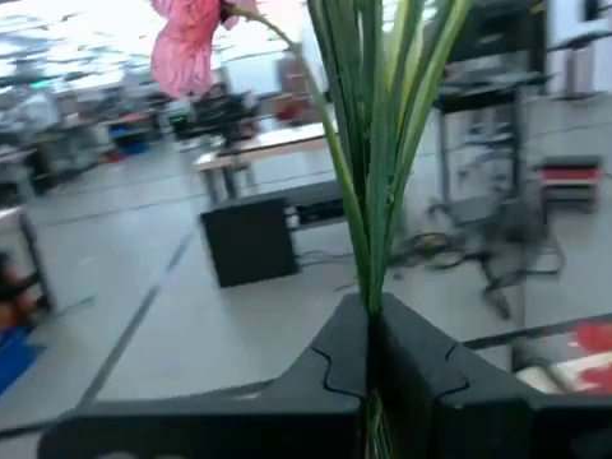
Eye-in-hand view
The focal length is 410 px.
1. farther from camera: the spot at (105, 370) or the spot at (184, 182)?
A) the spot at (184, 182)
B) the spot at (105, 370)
A
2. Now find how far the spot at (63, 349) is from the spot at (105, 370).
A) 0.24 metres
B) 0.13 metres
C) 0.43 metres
C
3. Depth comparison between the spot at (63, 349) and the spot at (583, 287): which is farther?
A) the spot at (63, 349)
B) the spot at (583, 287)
A
